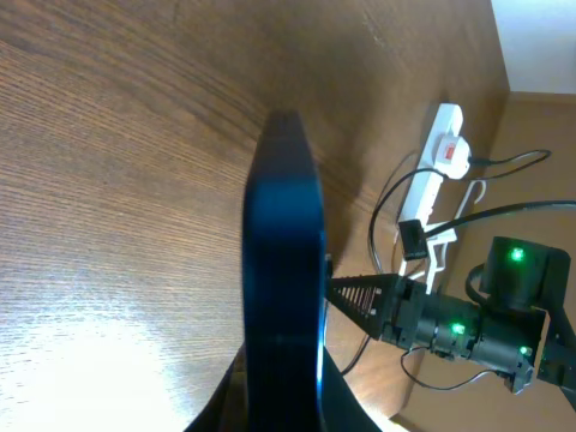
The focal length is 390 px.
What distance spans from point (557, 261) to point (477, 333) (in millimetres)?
99

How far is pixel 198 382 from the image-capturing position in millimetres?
325

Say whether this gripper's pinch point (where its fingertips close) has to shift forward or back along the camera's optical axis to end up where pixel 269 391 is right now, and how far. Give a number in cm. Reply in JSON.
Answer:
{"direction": "back", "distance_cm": 3.5}

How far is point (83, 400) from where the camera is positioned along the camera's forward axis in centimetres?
24.5

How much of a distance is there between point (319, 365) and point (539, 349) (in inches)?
14.23

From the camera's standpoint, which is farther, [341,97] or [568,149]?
[568,149]

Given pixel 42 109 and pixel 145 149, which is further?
pixel 145 149

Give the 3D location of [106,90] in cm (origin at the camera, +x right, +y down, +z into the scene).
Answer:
(-9.8, -6.8, 21.0)

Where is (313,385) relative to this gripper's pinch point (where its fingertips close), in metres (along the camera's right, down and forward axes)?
(0.005, -0.007, -0.034)

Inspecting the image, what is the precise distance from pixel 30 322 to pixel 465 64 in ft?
2.21

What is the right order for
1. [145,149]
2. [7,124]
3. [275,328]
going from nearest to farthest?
[275,328], [7,124], [145,149]

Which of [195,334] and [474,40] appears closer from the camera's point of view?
[195,334]

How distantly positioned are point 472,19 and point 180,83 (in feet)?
1.81

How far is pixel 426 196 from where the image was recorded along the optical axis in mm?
574

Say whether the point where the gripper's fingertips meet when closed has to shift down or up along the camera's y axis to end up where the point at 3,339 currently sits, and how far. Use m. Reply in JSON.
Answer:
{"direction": "down", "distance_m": 0.030}

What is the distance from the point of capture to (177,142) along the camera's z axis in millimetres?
252

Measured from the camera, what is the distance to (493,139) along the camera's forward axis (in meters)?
0.91

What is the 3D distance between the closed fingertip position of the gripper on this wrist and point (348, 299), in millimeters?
316

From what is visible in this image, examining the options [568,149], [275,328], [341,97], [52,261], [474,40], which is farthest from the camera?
[568,149]

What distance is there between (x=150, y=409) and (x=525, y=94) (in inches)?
39.46

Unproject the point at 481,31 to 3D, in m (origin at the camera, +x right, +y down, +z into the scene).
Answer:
(0.327, -0.310, 0.653)

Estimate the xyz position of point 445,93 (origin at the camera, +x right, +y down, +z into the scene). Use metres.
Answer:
(0.243, -0.189, 0.598)

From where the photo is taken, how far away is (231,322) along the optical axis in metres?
0.34

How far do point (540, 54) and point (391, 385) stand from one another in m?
0.71

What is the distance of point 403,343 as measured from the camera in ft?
1.19

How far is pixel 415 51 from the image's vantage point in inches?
19.04

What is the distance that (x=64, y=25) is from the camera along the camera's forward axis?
0.614 ft
